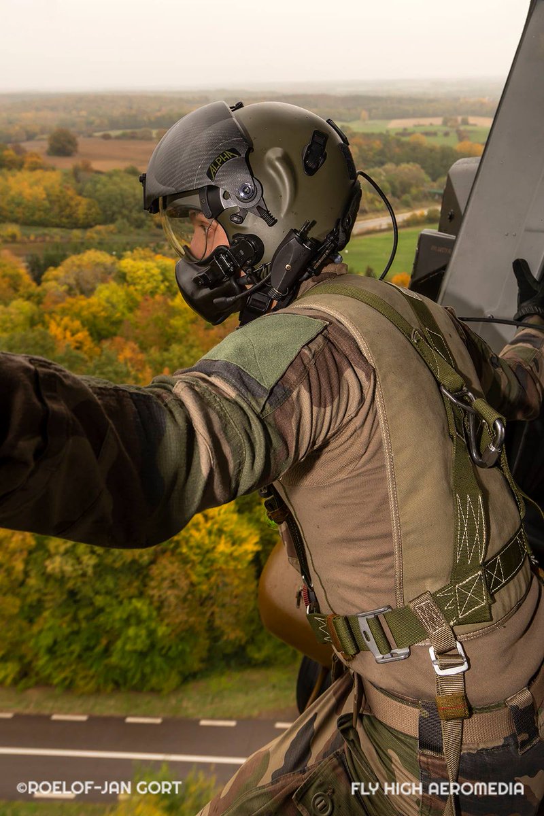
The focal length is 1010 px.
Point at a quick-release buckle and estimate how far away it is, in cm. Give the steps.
Pixel: (473, 440)
Edges: (443, 385), (496, 462)
Size in the image = √((496 − 443)² + (462 − 385)²) = 93 px
True size ≈ 12.0 cm
Depth = focal length × true size / size in the image = 1010 × 12.0 / 93 = 130.3 cm
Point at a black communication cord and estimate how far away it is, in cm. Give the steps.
Pixel: (392, 219)
Edges: (361, 170), (389, 268)
Size in the image = √((389 − 361)² + (268 − 170)²) = 102 px
True size ≈ 17.0 cm
Depth = focal length × true size / size in the image = 1010 × 17.0 / 102 = 168.3 cm
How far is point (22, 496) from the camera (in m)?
0.97
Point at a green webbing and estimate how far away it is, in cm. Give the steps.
Pixel: (465, 484)
Edges: (422, 301), (452, 624)
Size in the image = √((452 − 422)² + (624 − 301)²) = 324 px
True size ≈ 42.0 cm
Depth = focal length × true size / size in the image = 1010 × 42.0 / 324 = 130.9 cm
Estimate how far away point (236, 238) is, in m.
1.46
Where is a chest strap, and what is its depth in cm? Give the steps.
Pixel: (405, 616)
Edges: (320, 642), (526, 555)
Size in the image = √((526 − 320)² + (642 − 555)²) = 224 px
True size ≈ 29.5 cm
Depth = focal length × true size / size in the image = 1010 × 29.5 / 224 = 133.0 cm
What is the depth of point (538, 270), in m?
2.25
